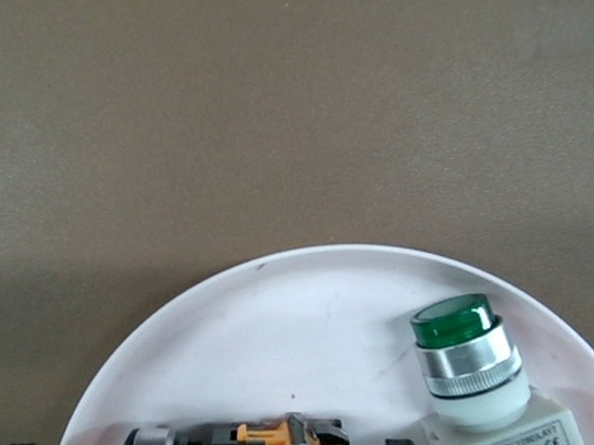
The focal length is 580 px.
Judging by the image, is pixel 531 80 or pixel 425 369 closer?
pixel 425 369

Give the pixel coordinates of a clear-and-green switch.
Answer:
[488,417]

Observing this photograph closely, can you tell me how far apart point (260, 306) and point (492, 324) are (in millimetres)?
69

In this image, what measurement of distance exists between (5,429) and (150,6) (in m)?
0.15

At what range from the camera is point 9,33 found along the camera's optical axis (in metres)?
0.18

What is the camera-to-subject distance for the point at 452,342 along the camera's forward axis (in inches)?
6.48

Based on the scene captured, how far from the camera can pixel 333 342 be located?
0.19 metres

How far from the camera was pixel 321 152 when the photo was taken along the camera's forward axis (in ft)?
0.62

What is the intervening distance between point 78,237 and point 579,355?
0.16 metres

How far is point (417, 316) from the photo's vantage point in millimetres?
175

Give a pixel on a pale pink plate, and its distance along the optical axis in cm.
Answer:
[263, 319], 18.4 cm

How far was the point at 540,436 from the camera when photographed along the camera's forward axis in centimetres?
16.1

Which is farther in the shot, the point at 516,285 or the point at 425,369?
the point at 516,285

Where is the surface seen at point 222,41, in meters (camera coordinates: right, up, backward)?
(-0.024, 0.059, -0.188)

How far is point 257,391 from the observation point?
7.29 inches

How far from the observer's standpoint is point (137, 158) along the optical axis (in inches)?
7.35

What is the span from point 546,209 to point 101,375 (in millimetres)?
148

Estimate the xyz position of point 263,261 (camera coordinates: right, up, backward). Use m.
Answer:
(-0.010, -0.011, -0.169)
